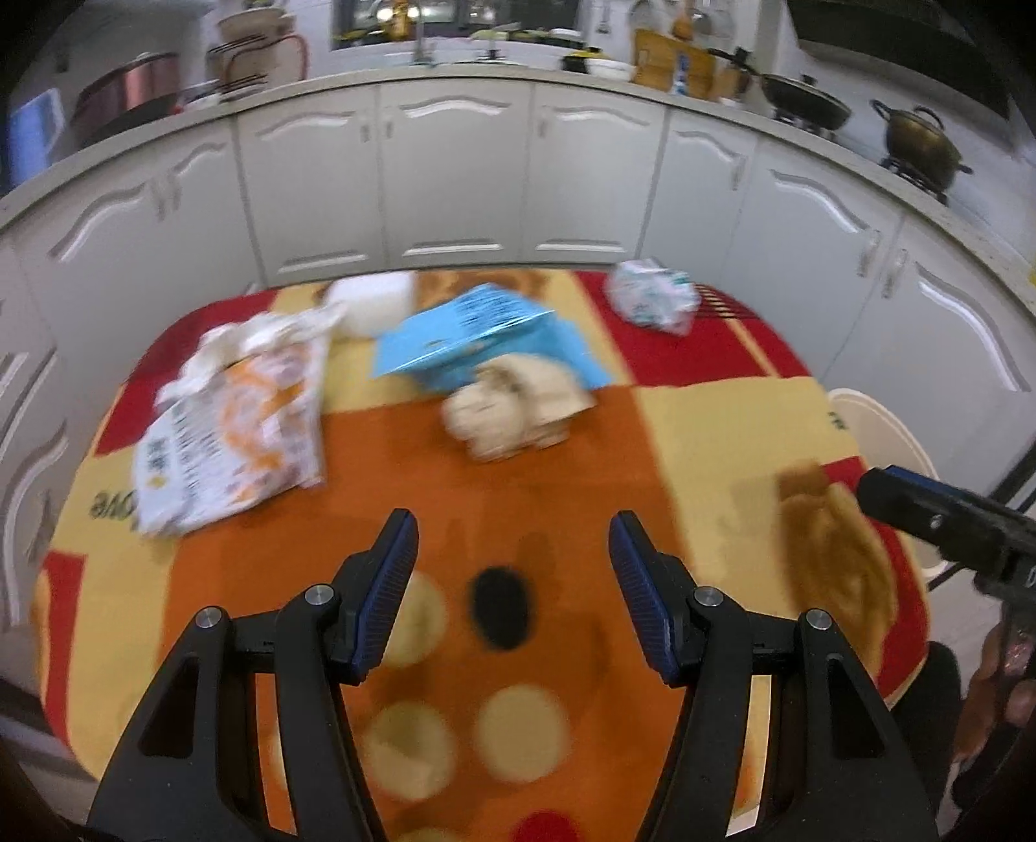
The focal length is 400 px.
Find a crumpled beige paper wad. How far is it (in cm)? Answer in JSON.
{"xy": [511, 409], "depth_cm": 17.1}
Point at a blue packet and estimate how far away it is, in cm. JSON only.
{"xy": [479, 337], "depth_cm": 18.5}
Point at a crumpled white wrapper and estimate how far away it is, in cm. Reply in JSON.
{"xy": [651, 295], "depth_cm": 26.5}
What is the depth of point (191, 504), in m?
0.150
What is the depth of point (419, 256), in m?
1.239
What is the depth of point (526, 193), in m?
1.139
